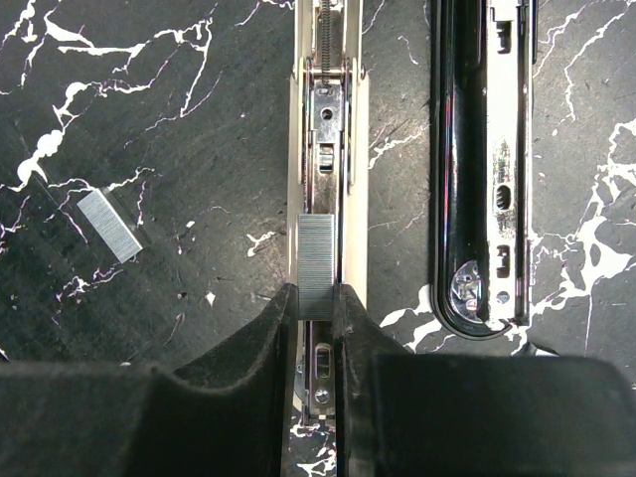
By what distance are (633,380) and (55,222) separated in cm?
27.3

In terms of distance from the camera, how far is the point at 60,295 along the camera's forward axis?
20.4cm

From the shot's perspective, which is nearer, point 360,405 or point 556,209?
point 360,405

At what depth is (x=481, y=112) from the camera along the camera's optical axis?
151 millimetres

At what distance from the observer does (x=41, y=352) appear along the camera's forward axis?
0.687 ft

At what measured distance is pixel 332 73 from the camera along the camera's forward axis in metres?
0.155

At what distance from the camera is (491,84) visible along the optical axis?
0.481 ft

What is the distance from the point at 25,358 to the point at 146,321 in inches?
2.51

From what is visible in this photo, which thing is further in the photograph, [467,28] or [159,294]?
[159,294]

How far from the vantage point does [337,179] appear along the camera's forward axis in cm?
15.8

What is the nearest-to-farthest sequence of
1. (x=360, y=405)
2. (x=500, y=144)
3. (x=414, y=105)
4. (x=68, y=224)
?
(x=360, y=405), (x=500, y=144), (x=414, y=105), (x=68, y=224)

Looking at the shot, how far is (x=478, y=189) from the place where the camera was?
160mm

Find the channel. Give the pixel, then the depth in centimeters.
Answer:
(325, 119), 15.7 centimeters

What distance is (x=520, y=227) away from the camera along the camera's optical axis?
15.3cm

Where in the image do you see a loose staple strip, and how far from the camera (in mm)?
[108,226], 188 mm

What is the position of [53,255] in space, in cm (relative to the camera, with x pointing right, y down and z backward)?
(-12.1, 0.8, -20.2)

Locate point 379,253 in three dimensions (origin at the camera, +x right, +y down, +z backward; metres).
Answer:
(0.027, 0.007, -0.188)

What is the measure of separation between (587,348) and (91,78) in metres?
0.248

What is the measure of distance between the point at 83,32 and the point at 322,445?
0.696ft
